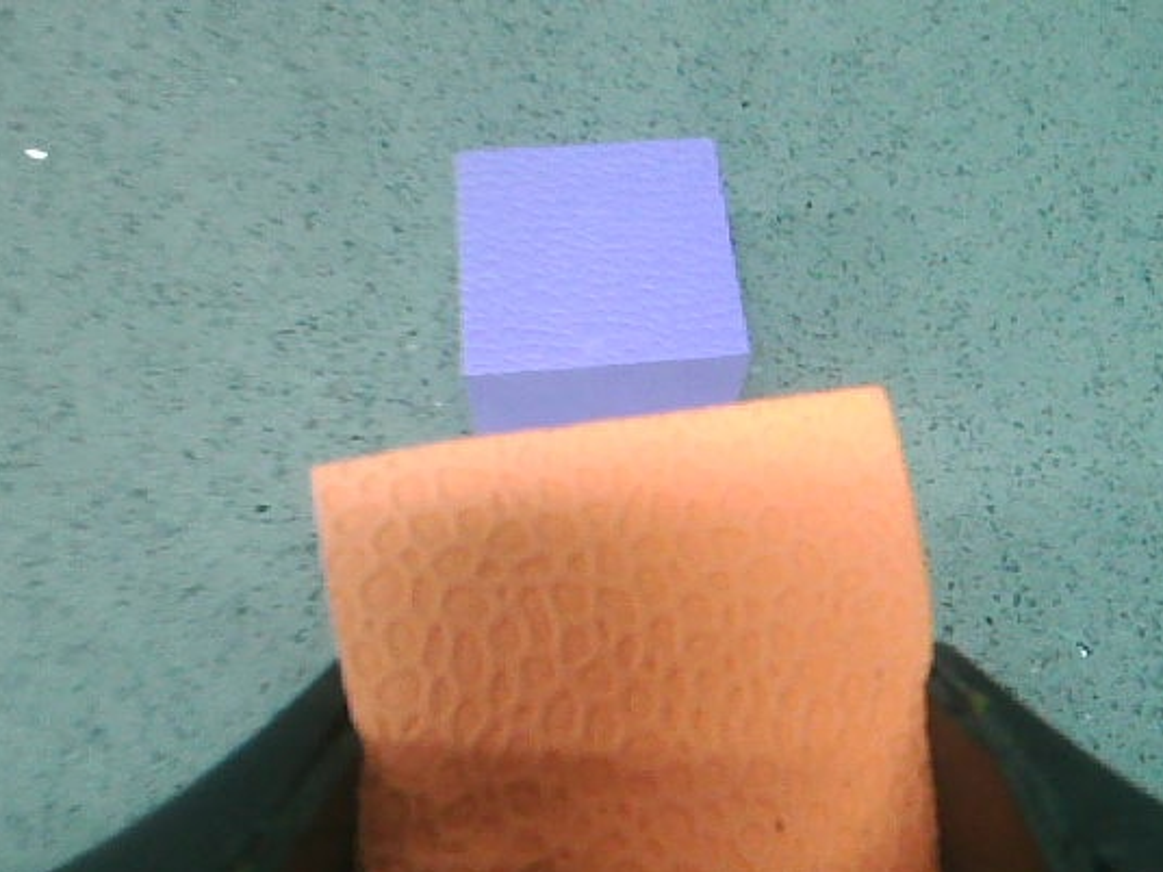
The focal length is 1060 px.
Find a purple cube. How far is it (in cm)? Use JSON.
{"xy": [595, 250], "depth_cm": 23.2}
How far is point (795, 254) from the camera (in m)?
0.307
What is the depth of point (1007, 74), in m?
0.342
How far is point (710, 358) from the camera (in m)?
0.221
